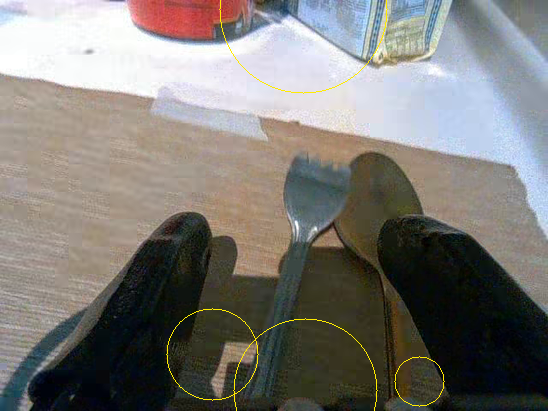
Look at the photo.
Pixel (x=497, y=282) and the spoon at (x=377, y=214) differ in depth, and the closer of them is pixel (x=497, y=282).
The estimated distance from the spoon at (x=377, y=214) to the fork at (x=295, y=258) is 4.1 centimeters.
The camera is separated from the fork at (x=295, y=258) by 13.2 centimeters.
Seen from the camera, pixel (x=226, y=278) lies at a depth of 12.4 centimeters.
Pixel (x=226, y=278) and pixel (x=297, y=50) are 21.3 centimeters apart.
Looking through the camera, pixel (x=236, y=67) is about 24.3 centimeters away.
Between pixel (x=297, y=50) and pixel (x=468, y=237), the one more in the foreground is pixel (x=468, y=237).
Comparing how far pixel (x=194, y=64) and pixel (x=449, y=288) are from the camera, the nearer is pixel (x=449, y=288).
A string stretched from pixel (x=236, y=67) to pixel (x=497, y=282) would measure 21.9 centimeters.
